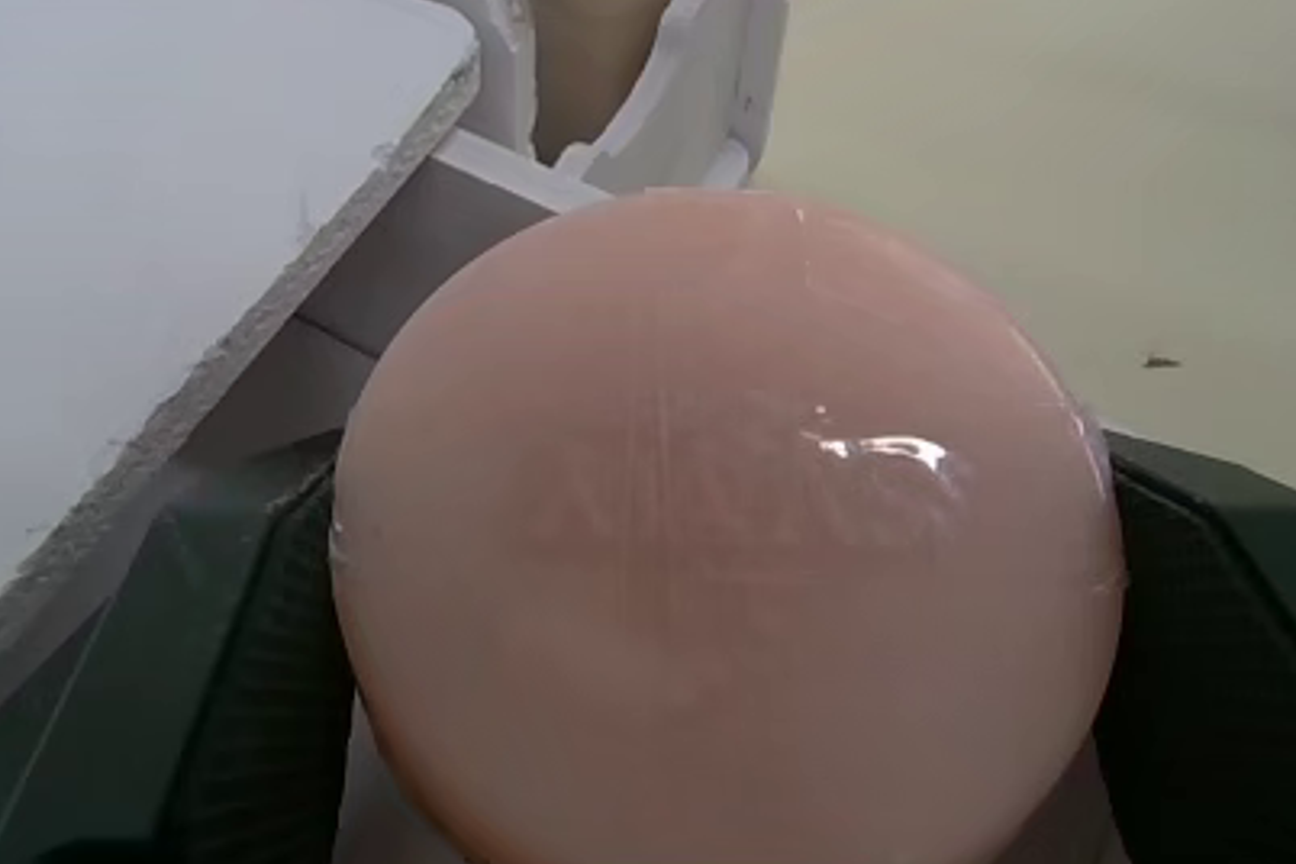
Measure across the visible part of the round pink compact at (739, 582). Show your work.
Actual size ≈ 5.4 cm
Edges: (402, 336), (1040, 802)
Size in pixels = √((1040 - 402)² + (802 - 336)²) = 790 px
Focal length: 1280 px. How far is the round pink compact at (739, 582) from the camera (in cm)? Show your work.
Depth = focal length × actual size / size in pixels = 1280 × 5.4 / 790 = 8.7 cm
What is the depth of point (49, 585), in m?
0.088
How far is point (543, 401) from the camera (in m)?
0.087
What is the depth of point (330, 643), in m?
0.089
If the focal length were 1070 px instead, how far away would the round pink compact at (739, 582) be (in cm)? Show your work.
Depth = focal length × actual size / size in pixels = 1070 × 5.4 / 790 = 7.3 cm
